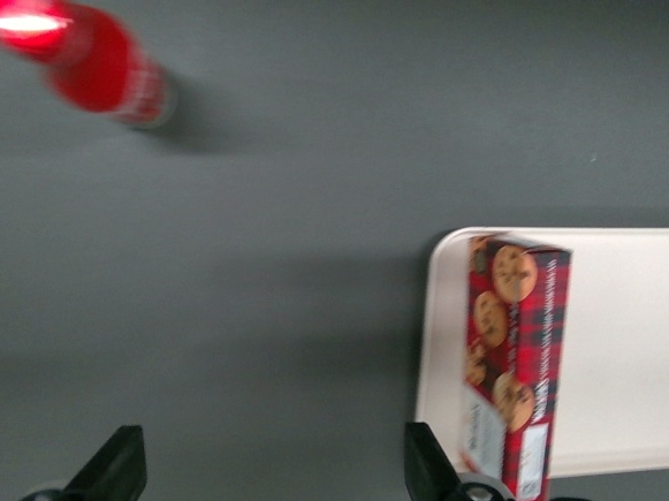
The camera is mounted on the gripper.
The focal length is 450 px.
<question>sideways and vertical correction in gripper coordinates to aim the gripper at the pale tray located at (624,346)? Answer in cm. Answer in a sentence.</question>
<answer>The gripper should go 33.7 cm to the right and 5.8 cm down.</answer>
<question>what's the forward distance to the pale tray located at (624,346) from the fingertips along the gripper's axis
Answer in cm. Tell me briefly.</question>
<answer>Approximately 27.6 cm.</answer>
